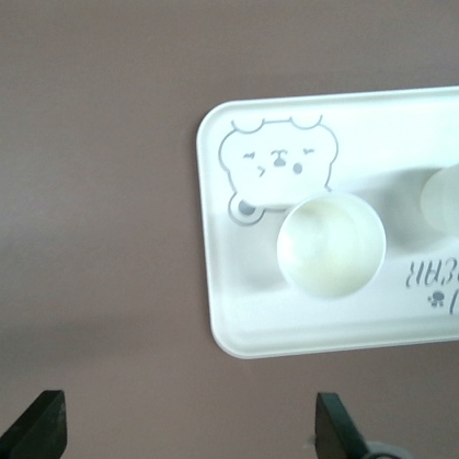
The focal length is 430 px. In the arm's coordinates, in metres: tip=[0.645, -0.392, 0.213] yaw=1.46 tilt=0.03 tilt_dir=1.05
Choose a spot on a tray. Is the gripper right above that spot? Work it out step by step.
Tray: at (302, 328)
Where the gripper would land: (198, 298)
Error right in the picture ≈ 0.095 m
Error up in the picture ≈ -0.029 m
Picture right, in the arm's axes = (cos(yaw), sin(yaw)) = (cos(1.46), sin(1.46)) = (0.111, 0.994)
Picture up, in the arm's axes = (-sin(yaw), cos(yaw)) = (-0.994, 0.111)
Move = error right × picture right + error up × picture up = 0.095 × (0.111, 0.994) + (-0.029) × (-0.994, 0.111) = (0.039, 0.091) m
Goal = tip + move = (0.645, -0.392) + (0.039, 0.091) = (0.684, -0.301) m
Distance to move = √(0.039² + 0.091²) = 0.099 m
Lined up (within 0.02 m)? 0.099 ≥ 0.02, so no
